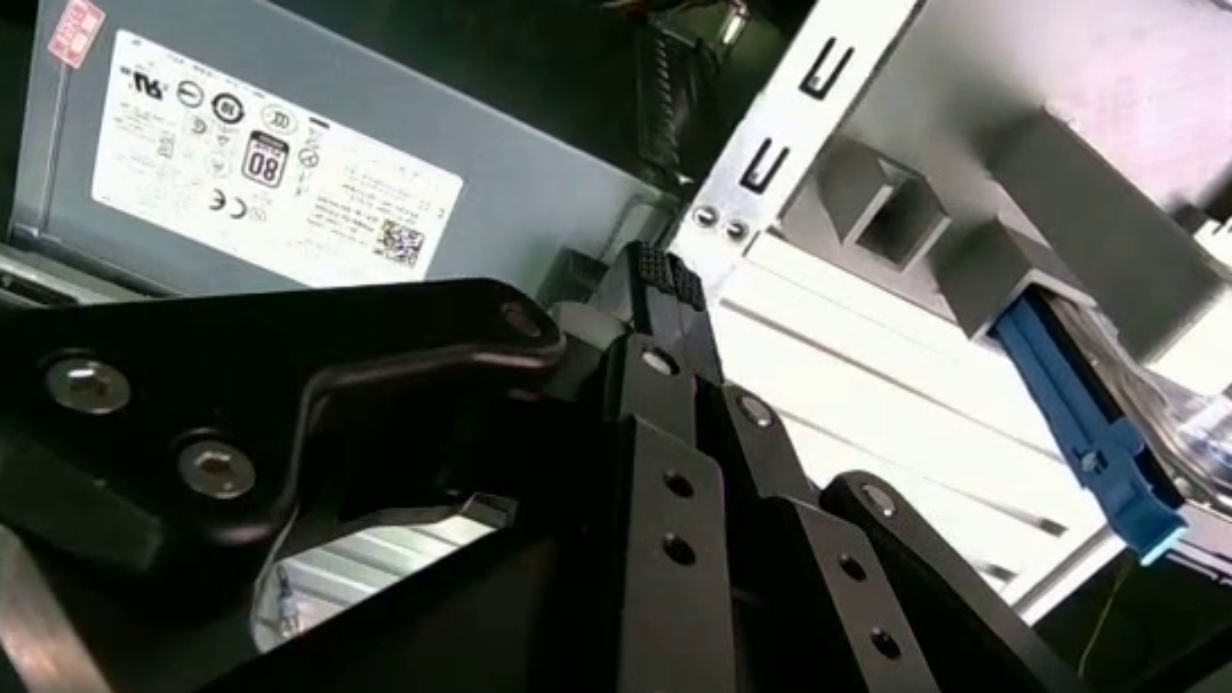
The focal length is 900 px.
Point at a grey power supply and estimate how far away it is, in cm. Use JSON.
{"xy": [298, 82], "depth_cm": 18.9}
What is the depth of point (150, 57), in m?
0.186
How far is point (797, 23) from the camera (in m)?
0.168
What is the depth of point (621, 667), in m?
0.067
